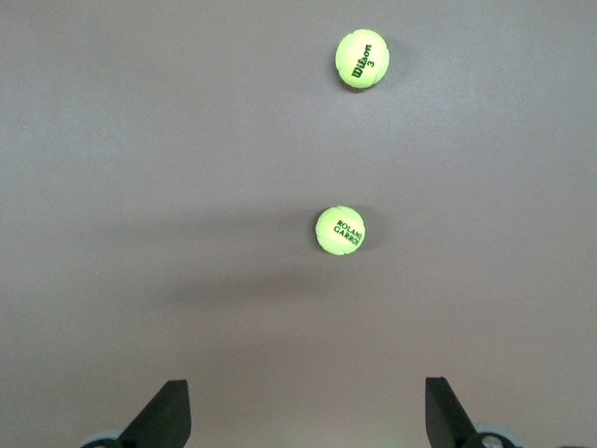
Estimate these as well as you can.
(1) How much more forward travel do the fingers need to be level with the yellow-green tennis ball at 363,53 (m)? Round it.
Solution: 0.35 m
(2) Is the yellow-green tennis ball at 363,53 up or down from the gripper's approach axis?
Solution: up
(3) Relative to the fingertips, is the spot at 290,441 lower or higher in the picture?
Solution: lower
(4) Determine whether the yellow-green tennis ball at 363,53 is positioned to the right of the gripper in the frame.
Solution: yes
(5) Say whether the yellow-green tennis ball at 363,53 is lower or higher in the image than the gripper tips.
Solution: higher
